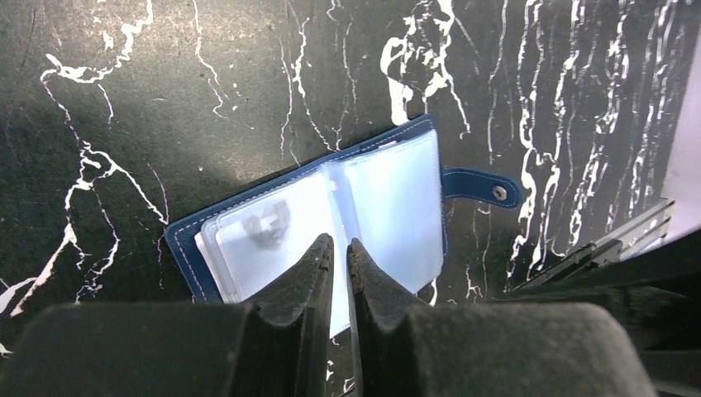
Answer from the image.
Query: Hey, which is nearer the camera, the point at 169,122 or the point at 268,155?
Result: the point at 169,122
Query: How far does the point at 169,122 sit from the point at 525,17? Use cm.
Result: approximately 24.7cm
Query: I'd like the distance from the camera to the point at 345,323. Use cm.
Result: approximately 20.5cm
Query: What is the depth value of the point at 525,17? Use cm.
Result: approximately 25.0cm
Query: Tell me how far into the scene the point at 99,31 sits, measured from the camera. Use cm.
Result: approximately 12.1cm
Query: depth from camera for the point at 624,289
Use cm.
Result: approximately 14.3cm
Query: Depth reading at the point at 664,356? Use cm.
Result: approximately 12.3cm
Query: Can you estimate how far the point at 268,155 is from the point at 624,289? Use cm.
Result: approximately 16.1cm
